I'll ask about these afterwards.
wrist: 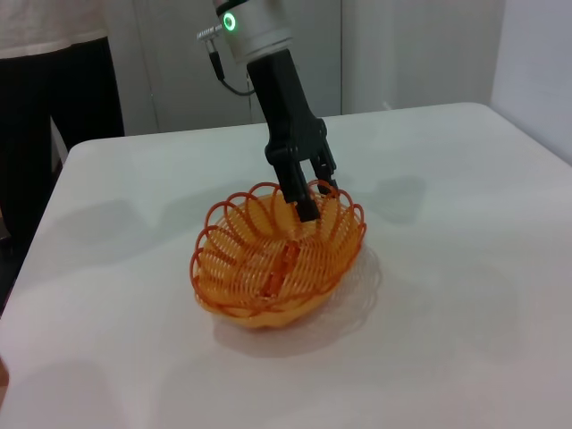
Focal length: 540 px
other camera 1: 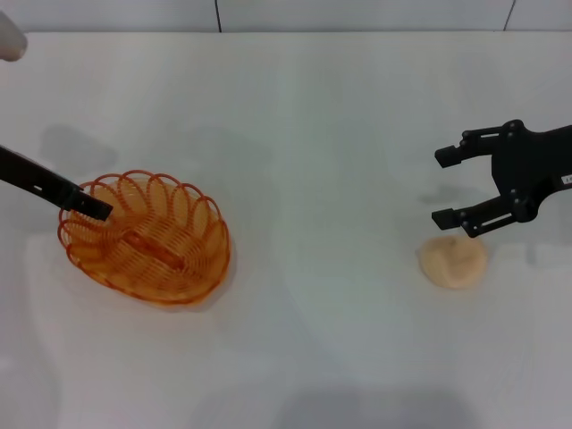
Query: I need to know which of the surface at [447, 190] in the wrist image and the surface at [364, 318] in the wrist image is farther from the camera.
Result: The surface at [447, 190] in the wrist image
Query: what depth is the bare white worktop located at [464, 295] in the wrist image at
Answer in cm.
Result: 46.8cm
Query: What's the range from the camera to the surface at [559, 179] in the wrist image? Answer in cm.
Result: 63.8cm
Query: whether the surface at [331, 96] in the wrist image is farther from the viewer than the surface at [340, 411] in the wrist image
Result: Yes
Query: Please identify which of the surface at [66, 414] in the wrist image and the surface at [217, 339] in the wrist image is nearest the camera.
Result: The surface at [66, 414] in the wrist image
